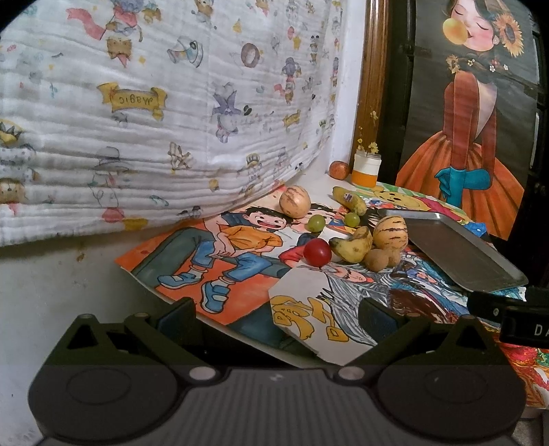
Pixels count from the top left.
width of the glossy red tomato: 1.2 inches.
estimated depth of the grey metal tray: 13.3 inches.
the striped yellow melon distance from viewpoint: 12.2 inches.
the cartoon-print cloth at (140, 113) distance from the grey metal tray at (469, 260): 19.5 inches.
